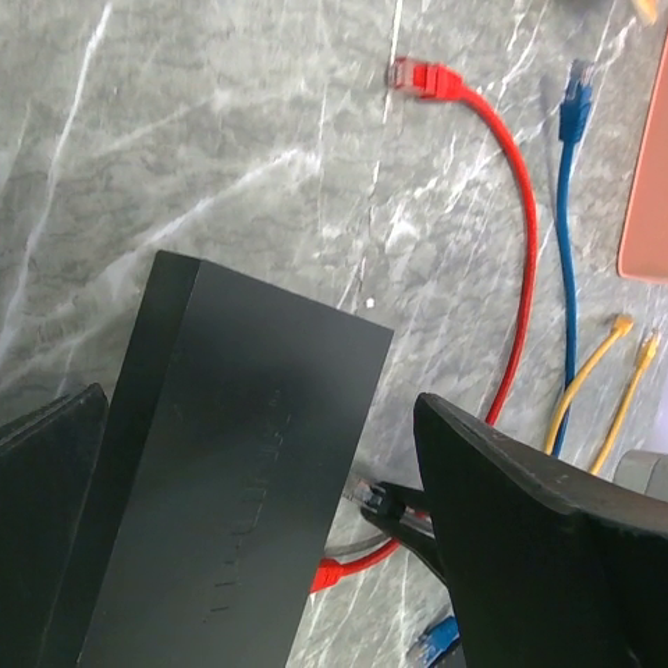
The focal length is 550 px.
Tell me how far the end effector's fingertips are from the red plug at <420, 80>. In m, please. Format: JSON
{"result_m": 0.159}

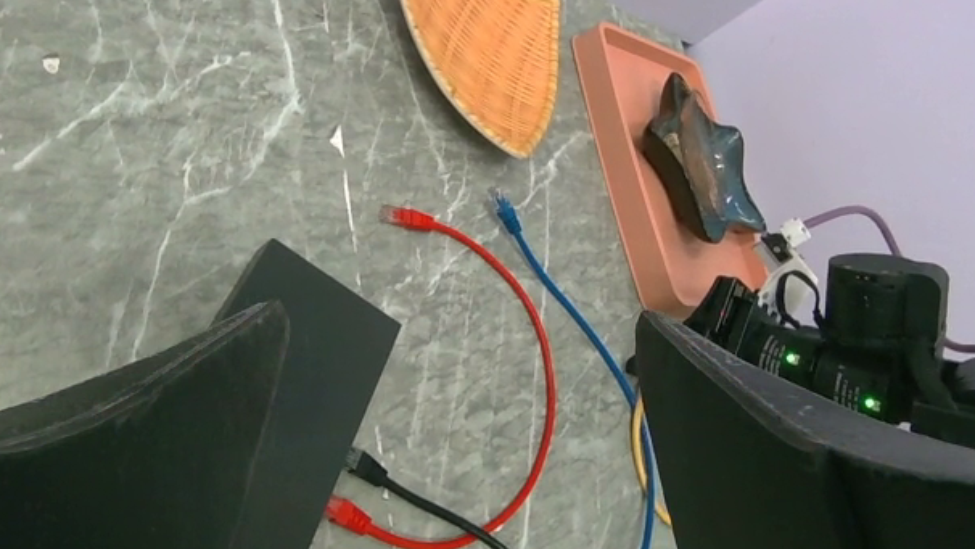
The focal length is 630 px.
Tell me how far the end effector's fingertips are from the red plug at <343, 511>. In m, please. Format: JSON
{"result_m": 0.252}

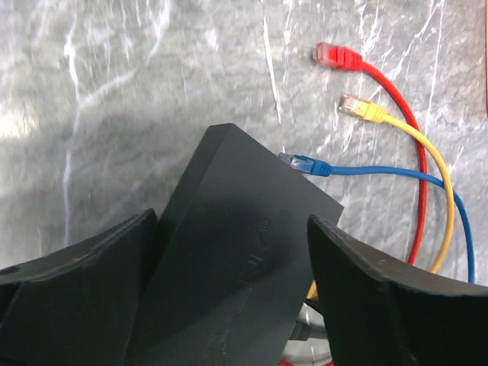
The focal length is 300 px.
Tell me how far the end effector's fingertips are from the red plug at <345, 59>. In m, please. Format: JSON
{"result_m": 0.143}

